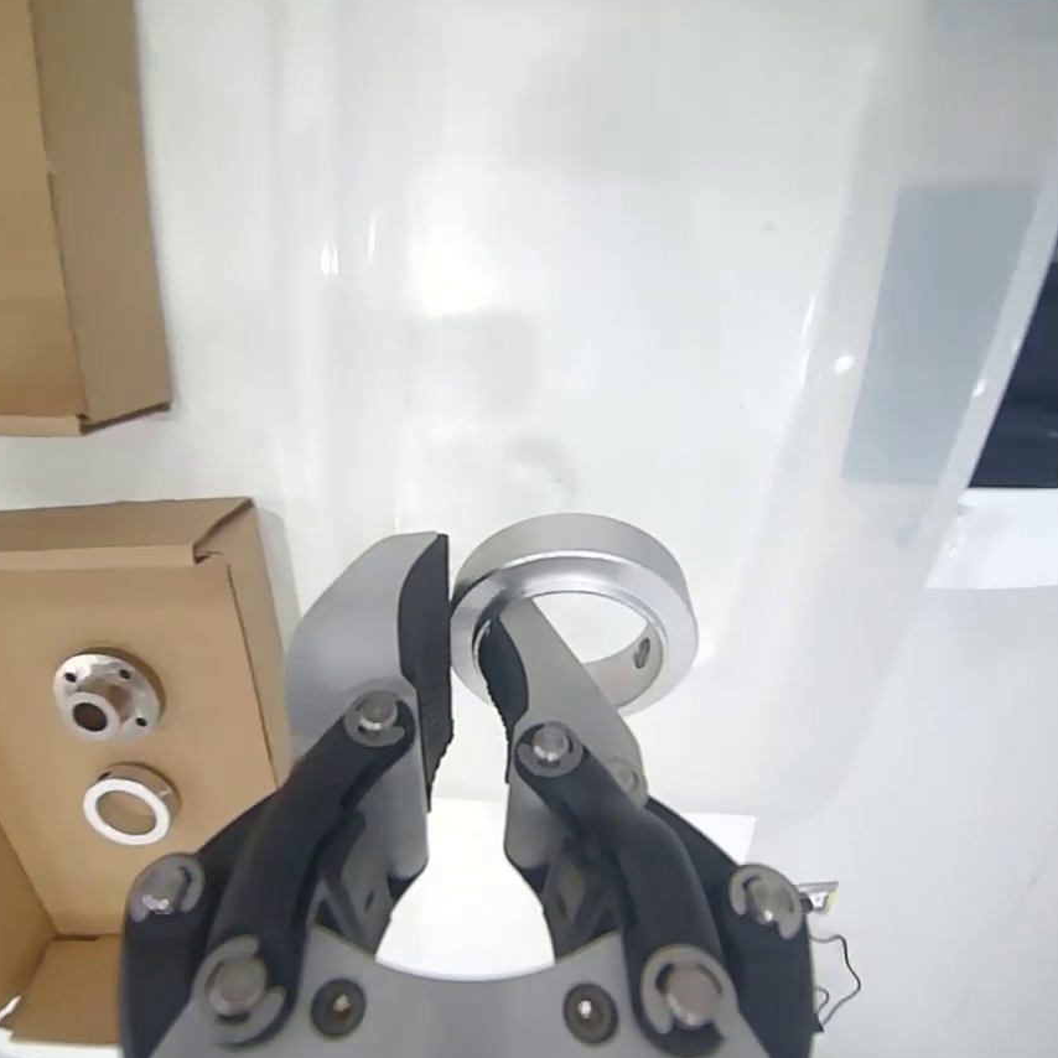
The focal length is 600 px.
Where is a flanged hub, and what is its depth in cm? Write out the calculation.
Location: (107, 696)
Edges: (107, 651), (107, 740)
Apparent size = 740 - 651 = 89 px
True size ≈ 4.6 cm
Distance = focal length · true size / apparent size = 600 · 4.6 / 89 = 31.0 cm
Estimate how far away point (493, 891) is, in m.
0.365
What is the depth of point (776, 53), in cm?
20.3
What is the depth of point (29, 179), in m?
0.217
